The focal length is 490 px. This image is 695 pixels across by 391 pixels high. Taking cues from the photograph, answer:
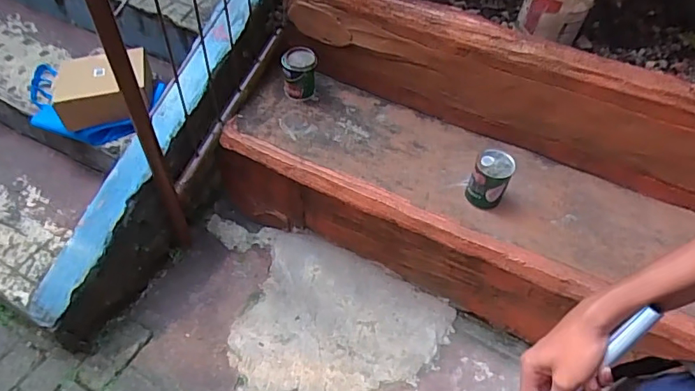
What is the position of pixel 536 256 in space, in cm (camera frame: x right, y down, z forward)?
(49.4, 15.9, 127.6)

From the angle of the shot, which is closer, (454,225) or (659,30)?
(454,225)

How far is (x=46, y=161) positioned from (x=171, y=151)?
538 mm

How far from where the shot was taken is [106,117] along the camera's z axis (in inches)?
57.22

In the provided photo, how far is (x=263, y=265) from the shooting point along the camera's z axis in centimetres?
164.0

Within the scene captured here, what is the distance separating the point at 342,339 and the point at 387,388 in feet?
0.638

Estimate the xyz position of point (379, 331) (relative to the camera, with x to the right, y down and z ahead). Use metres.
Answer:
(0.101, 0.426, 1.529)

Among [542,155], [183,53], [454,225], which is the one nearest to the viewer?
[454,225]

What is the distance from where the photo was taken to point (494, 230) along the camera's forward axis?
1.331m

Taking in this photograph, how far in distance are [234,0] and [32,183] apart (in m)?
0.904

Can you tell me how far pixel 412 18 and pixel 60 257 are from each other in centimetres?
121.7

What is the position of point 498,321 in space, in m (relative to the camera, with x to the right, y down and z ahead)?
(0.470, 0.392, 1.514)

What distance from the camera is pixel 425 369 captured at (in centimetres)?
146.2

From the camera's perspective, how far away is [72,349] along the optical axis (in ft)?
4.716

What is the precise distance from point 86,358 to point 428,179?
3.714 feet

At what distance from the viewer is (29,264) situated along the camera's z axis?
4.681 feet

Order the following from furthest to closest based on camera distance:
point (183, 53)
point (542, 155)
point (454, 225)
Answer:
point (183, 53)
point (542, 155)
point (454, 225)

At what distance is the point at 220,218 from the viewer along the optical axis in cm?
171.5

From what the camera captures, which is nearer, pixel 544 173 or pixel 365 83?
pixel 544 173

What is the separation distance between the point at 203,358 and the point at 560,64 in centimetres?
129.6

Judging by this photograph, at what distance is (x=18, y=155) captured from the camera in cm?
168.8

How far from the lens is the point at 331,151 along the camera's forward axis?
59.08 inches

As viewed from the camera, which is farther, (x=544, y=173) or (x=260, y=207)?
(x=260, y=207)
